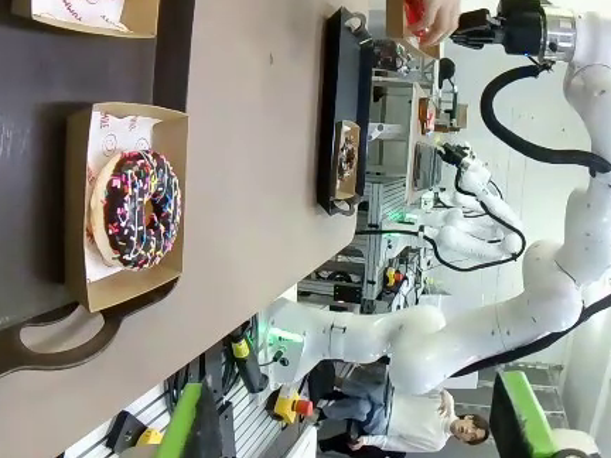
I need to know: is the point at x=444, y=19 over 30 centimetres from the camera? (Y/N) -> Y
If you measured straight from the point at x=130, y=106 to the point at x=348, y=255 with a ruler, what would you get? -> 240.0 centimetres
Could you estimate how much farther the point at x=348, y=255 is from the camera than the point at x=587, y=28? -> 208.3 centimetres
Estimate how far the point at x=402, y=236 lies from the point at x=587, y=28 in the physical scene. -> 236.5 centimetres
